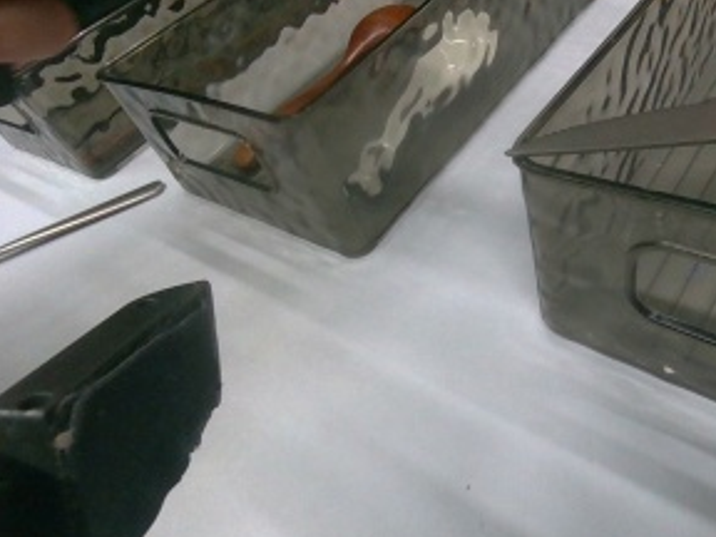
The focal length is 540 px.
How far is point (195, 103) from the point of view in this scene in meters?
0.230

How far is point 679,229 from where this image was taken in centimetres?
11.5

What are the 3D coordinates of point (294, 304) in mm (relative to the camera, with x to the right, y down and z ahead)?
(-27, 16, 242)

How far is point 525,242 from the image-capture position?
220 mm

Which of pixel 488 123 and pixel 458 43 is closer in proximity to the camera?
pixel 458 43

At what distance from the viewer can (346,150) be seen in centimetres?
21.6

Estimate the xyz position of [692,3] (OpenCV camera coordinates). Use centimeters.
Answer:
(13.5, -10.7, 20.3)

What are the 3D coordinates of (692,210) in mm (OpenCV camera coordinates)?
(72, -13, 109)

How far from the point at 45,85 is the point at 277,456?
272mm

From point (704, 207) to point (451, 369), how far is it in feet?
0.351

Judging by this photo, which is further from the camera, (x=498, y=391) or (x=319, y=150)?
(x=319, y=150)

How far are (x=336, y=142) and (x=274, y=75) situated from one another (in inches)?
6.89

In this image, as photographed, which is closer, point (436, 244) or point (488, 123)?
point (436, 244)

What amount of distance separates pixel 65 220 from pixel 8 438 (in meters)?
0.327

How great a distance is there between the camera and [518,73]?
0.292 m

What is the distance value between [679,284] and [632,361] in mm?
47

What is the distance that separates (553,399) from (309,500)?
0.087 metres

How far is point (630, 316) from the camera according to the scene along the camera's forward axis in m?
0.149

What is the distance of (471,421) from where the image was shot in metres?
0.177

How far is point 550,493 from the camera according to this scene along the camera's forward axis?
0.153 m

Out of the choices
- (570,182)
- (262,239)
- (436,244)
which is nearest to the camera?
(570,182)

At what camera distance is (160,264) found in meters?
0.294

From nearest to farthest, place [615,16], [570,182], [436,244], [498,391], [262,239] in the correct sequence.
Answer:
[570,182], [498,391], [436,244], [262,239], [615,16]
